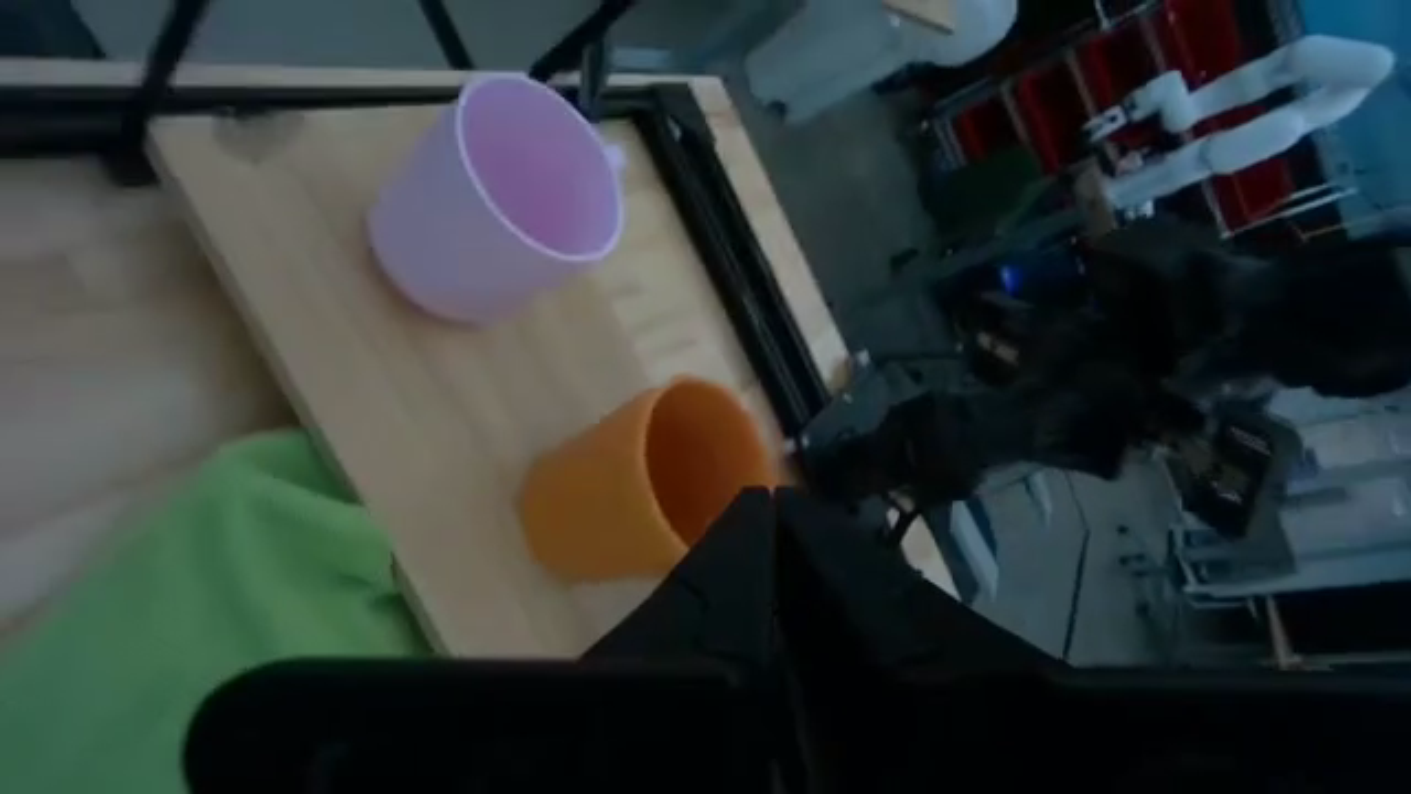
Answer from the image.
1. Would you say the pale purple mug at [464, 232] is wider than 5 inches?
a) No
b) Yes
a
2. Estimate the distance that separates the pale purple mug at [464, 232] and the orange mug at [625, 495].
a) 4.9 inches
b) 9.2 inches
a
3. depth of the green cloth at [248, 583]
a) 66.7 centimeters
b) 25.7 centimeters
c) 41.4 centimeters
b
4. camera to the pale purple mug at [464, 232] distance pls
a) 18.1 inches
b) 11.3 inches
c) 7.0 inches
b
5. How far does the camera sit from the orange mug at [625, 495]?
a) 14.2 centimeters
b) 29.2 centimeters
b
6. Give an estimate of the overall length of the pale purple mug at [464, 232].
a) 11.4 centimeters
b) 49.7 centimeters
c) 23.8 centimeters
a
